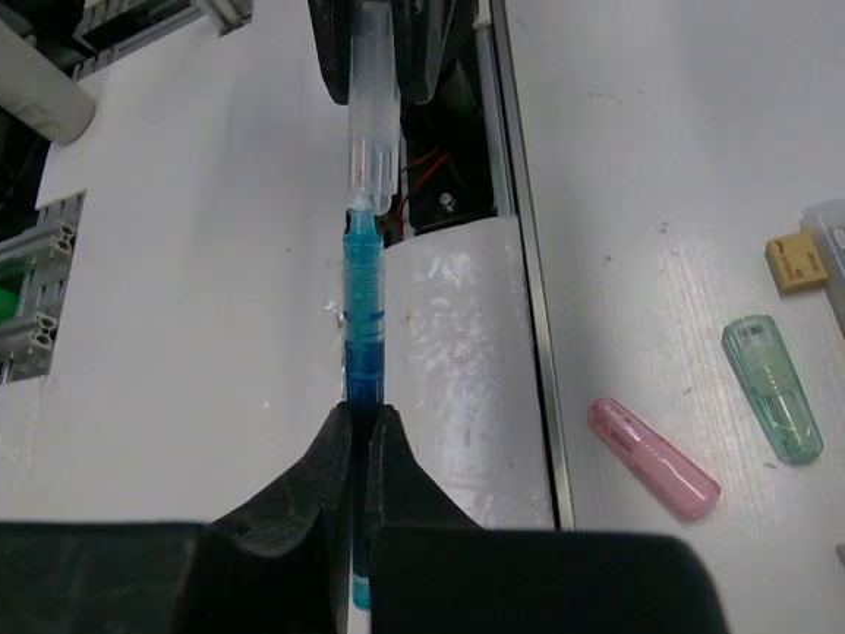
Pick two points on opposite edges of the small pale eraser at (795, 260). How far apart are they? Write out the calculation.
Physical span: about 3.4 cm
Endpoints: (787, 236), (804, 289)
Apparent span = sqrt((804 - 787)^2 + (289 - 236)^2) = 56 px
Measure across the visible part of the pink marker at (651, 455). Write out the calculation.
Physical span: about 2.7 cm
Endpoints: (635, 475), (666, 439)
Apparent span = sqrt((666 - 635)^2 + (475 - 439)^2) = 48 px
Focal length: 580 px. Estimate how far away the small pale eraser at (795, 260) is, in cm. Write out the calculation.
Depth = focal length * physical span / apparent span = 580 * 3.4 / 56 = 35.2 cm
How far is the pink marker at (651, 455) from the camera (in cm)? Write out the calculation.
Depth = focal length * physical span / apparent span = 580 * 2.7 / 48 = 32.6 cm
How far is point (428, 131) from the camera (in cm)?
46.4
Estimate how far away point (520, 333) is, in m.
0.402
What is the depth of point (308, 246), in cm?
51.9
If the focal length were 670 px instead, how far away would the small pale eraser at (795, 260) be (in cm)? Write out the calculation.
Depth = focal length * physical span / apparent span = 670 * 3.4 / 56 = 40.7 cm
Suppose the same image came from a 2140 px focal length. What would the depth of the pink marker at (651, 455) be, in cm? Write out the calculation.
Depth = focal length * physical span / apparent span = 2140 * 2.7 / 48 = 120.4 cm
